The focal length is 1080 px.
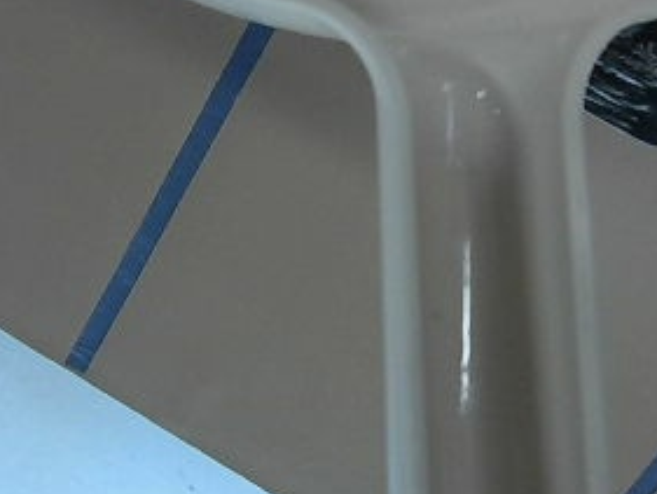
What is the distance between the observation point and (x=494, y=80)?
15.8 centimetres

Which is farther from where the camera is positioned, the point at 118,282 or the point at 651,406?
the point at 118,282

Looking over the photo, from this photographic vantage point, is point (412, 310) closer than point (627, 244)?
Yes

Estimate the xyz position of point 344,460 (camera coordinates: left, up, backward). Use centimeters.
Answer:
(-0.7, -9.3, -47.7)

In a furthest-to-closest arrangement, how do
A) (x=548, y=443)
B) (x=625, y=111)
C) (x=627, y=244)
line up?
(x=627, y=244) → (x=625, y=111) → (x=548, y=443)

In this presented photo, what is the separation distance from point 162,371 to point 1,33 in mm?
155

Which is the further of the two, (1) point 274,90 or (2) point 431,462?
(1) point 274,90

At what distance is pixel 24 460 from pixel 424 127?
1.373 metres

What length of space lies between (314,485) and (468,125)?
13.82 inches

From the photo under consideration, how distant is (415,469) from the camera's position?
5.82 inches

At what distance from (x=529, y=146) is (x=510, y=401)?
1.43 inches

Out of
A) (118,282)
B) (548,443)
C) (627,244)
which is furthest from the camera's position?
(118,282)

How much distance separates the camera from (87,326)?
0.480 metres

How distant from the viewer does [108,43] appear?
434 mm

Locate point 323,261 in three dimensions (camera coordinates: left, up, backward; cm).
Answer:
(0.2, -0.6, -44.7)

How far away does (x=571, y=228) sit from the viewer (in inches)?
5.92

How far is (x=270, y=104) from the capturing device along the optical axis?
0.429m

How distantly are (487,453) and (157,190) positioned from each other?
1.053 feet

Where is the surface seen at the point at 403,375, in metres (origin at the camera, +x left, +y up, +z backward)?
(-0.010, -0.018, -0.151)

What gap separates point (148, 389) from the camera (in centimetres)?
48.5

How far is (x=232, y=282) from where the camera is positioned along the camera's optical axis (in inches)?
18.06

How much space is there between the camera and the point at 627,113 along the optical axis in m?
0.303
